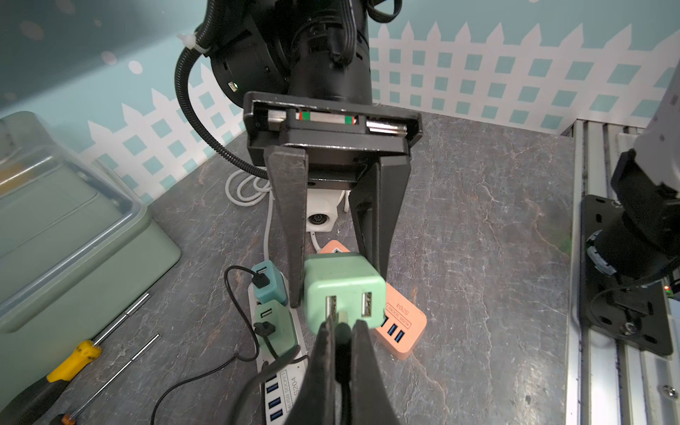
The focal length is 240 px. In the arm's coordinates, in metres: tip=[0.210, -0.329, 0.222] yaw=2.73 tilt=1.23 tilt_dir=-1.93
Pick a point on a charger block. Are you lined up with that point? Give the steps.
Charger block: pixel (344, 290)
Where the gripper would land if lowered vertically: (376, 404)
Error right in the image: about -0.001 m
Error up in the image: about 0.024 m
Image right, in the arm's axes = (cos(yaw), sin(yaw)) = (cos(2.73), sin(2.73)) = (-0.916, 0.400)
Image up, in the arm's axes = (-sin(yaw), cos(yaw)) = (-0.400, -0.916)
Move = error right * image right + error up * image up = -0.001 * (-0.916, 0.400) + 0.024 * (-0.400, -0.916) = (-0.009, -0.022) m
Goal = tip + move = (0.210, -0.329) + (-0.009, -0.022) = (0.201, -0.351) m
Distance to move = sqrt((-0.009)^2 + (-0.022)^2) = 0.024 m
Lined up (within 0.02 m)? 0.024 >= 0.02, so no
